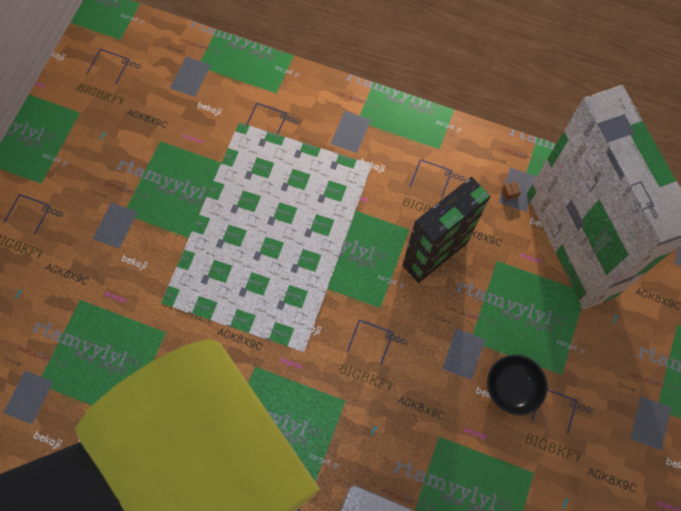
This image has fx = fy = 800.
The box near 607,198 — depth? Answer in inches.
=> 36.9 inches.
Please report the distance between the lens and the point at 540,145. Answer in inches.
=> 47.0 inches.
depth from camera for the point at 289,288
Answer in inches.
=> 43.9 inches.
Tell me the distance between the block near 511,191 and the box near 607,198. Answer in inches.
=> 8.8 inches.
Give the 3D distance separating the point at 281,298 and the bowl near 517,385. Answer in inches.
=> 13.4 inches.
From this vantage point, how far off is the point at 351,491? Answer in inches.
=> 40.0 inches.
What's the depth to the bowl near 517,385? Answer in inches.
=> 42.2 inches.
